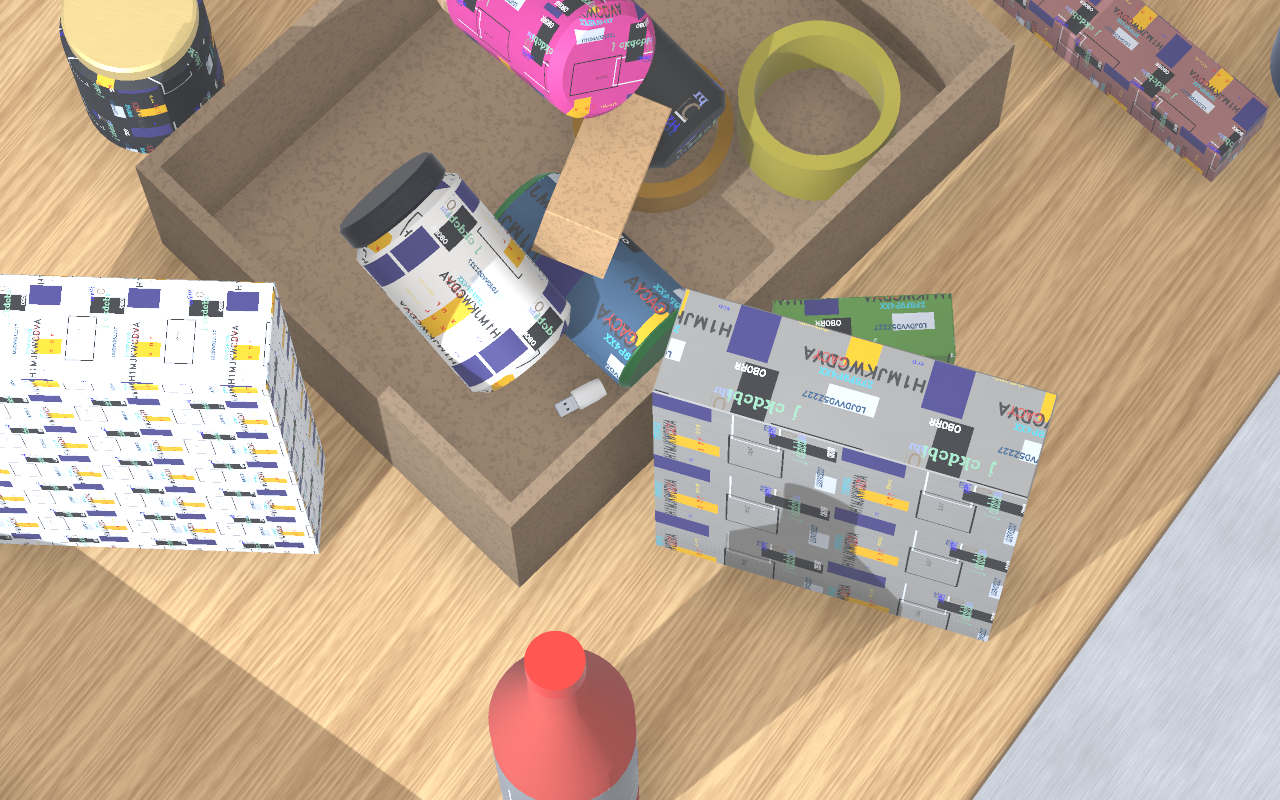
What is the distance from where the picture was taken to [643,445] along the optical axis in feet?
7.191

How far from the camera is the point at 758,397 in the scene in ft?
6.413

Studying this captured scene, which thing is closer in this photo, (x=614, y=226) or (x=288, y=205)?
(x=614, y=226)

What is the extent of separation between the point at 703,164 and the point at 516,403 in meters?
0.178

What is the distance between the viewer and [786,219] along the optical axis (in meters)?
2.276

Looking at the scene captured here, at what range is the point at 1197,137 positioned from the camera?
2.252 metres

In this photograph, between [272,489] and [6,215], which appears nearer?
[272,489]

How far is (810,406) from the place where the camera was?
195.3cm

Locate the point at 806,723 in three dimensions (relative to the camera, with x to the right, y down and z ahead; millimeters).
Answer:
(94, 183, 2182)

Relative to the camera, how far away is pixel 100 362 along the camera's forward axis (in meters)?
1.944

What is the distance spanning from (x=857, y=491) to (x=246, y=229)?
1.517 feet

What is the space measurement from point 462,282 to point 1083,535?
38.8 centimetres

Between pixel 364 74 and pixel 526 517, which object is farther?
pixel 364 74

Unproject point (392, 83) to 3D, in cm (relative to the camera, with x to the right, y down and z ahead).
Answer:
(-14.8, -18.9, 230.7)

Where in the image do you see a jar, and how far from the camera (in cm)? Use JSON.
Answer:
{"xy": [456, 274], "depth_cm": 213.8}

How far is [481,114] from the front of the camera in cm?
230.0

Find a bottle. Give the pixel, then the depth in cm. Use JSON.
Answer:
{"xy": [564, 726], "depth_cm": 194.2}

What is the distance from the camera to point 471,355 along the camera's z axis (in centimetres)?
215.5

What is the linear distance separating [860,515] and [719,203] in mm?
302
